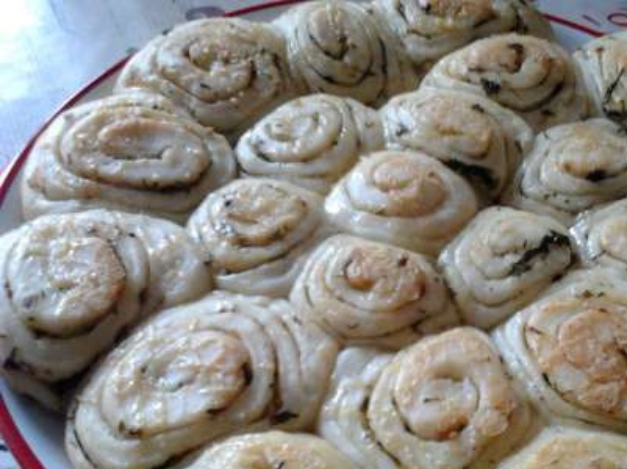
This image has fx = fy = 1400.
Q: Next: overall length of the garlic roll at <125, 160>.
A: Tip to tip, the garlic roll at <125, 160> measures about 2.8 inches.
